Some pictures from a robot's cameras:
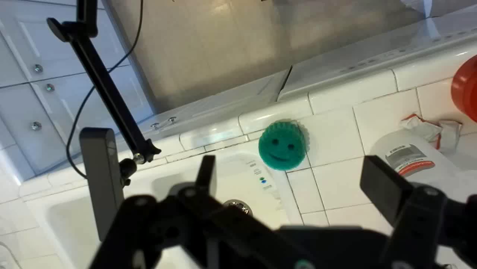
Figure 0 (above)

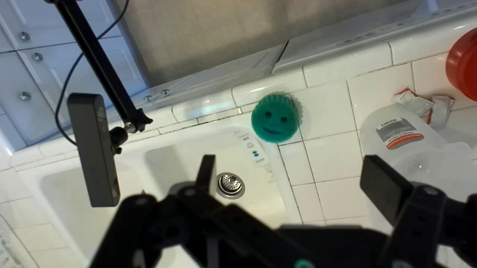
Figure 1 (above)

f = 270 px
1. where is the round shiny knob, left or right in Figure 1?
left
